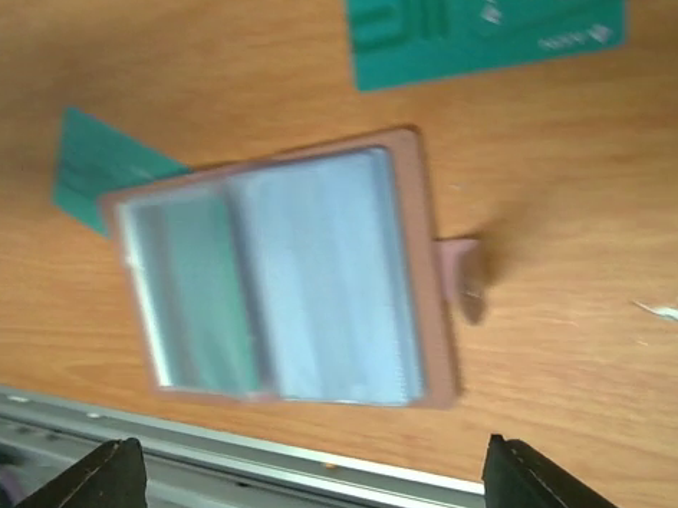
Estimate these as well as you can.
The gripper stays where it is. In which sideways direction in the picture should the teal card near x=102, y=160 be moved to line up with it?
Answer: right
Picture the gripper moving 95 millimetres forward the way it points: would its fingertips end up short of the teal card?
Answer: yep
